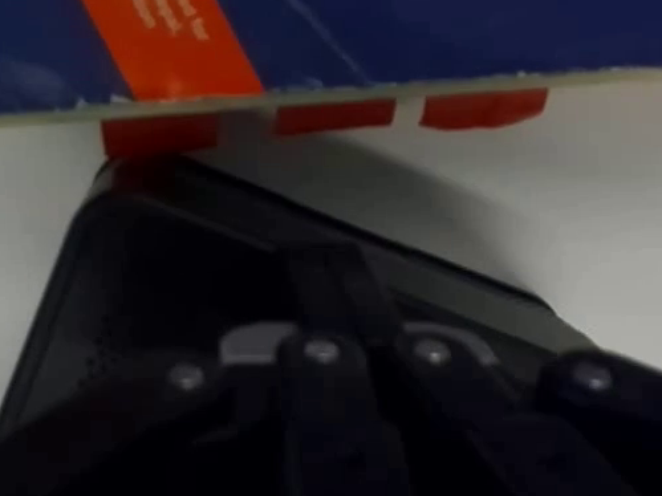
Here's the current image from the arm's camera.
In this image, the depth of the point at [97, 256] is roughly 0.192 m.
Checking the point at [74, 386] against the point at [223, 389], the one with less depth is the point at [223, 389].
From the lens, the point at [377, 122] is about 0.236 m away.
The camera is separated from the point at [384, 49] by 0.203 m.
Taking depth into account, the point at [268, 215] and the point at [74, 386] are 0.058 m apart.
From where the picture was taken, the point at [268, 215] is about 0.220 m away.
As the crow flies, the point at [97, 256] to the point at [384, 49] is 0.072 m.
